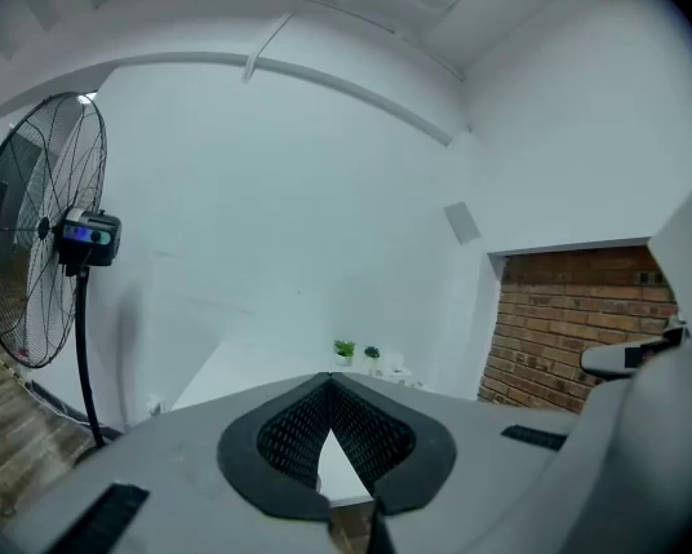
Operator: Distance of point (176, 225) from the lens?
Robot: approximately 0.571 metres
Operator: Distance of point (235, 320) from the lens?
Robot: approximately 0.653 metres
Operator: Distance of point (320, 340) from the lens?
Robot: approximately 0.772 metres
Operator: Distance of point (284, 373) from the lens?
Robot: approximately 0.553 metres
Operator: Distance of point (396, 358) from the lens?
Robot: approximately 0.722 metres
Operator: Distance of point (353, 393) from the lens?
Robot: approximately 0.085 metres
